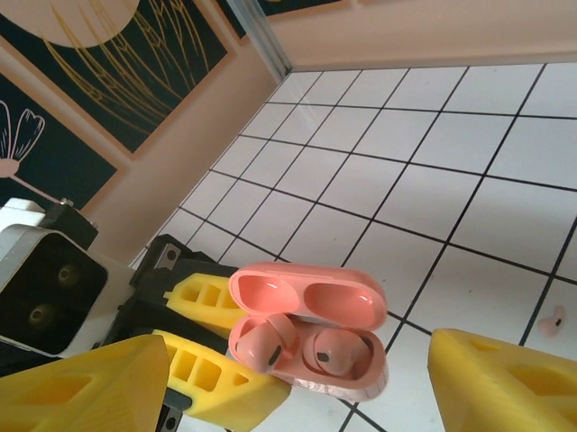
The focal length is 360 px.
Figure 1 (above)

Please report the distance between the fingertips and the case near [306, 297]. My estimate: 3.5 cm.
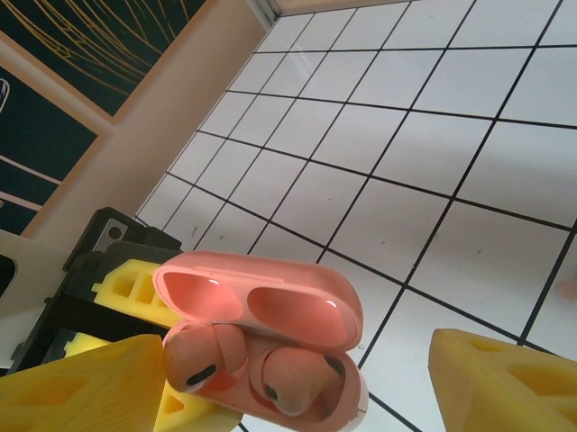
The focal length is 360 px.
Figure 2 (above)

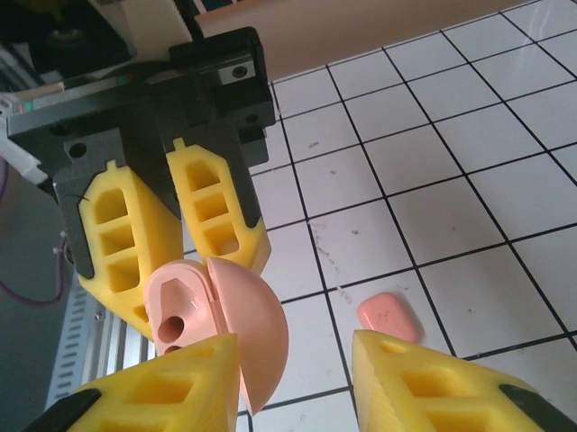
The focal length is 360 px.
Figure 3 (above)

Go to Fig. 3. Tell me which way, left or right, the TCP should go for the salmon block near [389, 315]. Right!
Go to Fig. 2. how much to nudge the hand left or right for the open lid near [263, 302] Roughly 0.9 cm left for the open lid near [263, 302].
